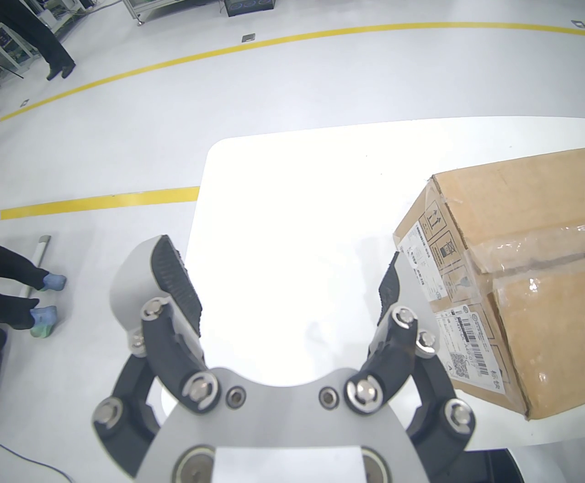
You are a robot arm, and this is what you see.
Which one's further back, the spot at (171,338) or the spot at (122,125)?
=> Farther: the spot at (122,125)
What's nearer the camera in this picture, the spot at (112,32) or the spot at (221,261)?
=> The spot at (221,261) is the nearer one.
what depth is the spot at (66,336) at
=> It's 108.1 centimeters away.
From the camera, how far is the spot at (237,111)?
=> Roughly 147.8 centimeters.
